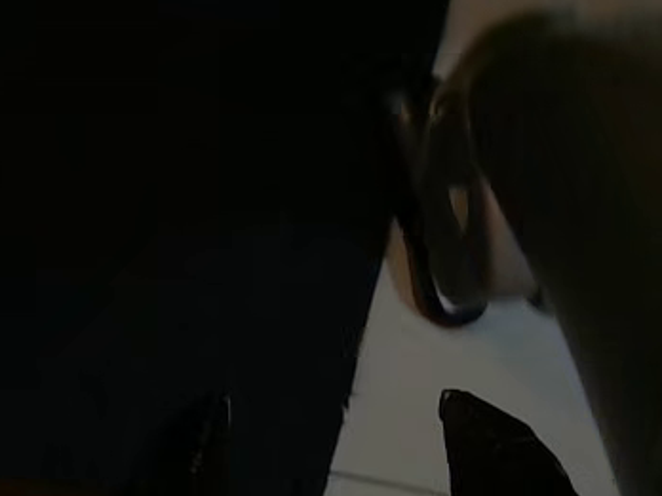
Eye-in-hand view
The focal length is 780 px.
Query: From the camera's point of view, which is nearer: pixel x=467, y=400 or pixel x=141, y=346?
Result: Pixel x=467, y=400
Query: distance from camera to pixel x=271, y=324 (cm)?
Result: 55.1 centimeters
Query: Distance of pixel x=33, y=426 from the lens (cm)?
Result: 54.1 centimeters
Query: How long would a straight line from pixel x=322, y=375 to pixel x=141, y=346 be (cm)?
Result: 13.1 centimeters
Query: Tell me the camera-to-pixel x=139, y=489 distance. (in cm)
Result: 8.1 centimeters
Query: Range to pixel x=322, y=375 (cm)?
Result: 56.2 centimeters
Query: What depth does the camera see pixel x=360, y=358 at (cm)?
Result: 56.1 centimeters
